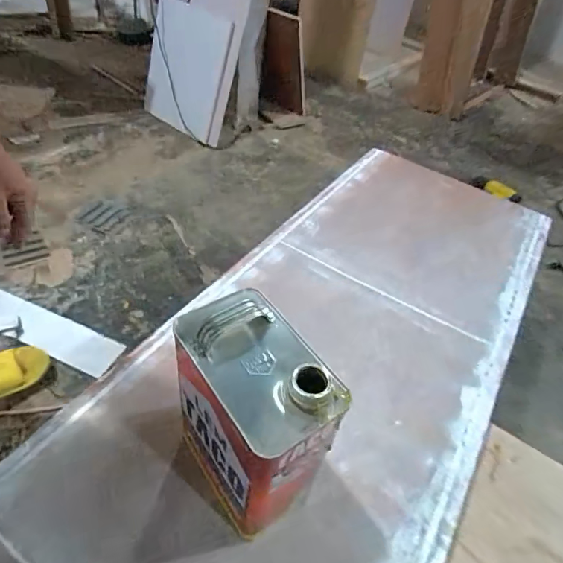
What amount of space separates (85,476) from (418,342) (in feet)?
1.826

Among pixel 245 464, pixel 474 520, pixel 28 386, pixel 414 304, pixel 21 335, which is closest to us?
pixel 245 464

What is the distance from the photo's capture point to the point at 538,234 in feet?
3.507

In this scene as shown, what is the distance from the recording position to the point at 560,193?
2332mm

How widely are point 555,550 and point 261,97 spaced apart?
225.5 centimetres

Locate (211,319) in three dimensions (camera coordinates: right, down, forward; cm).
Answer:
(-6.9, 3.7, 41.3)

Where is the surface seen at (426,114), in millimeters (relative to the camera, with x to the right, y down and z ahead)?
(896, -1038, 2632)

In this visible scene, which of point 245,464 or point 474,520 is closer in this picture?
point 245,464

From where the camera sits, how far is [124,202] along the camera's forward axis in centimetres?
160.7

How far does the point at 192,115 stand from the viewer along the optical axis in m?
1.997

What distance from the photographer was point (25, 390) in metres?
1.018

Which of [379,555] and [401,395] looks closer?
[379,555]

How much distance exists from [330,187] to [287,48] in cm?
154.8

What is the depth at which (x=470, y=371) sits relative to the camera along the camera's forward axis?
71.9cm

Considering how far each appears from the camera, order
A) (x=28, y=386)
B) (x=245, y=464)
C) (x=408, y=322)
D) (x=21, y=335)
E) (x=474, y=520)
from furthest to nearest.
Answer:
1. (x=21, y=335)
2. (x=28, y=386)
3. (x=408, y=322)
4. (x=474, y=520)
5. (x=245, y=464)

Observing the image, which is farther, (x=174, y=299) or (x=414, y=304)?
(x=174, y=299)

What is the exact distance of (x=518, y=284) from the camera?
90.1cm

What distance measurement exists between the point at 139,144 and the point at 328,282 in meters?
1.470

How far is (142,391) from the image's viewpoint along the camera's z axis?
62.5 centimetres

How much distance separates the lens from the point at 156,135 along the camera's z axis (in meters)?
1.967

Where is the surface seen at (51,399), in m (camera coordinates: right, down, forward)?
(-0.562, 0.288, 1.018)

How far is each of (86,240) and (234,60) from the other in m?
1.062

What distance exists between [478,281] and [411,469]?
20.65 inches
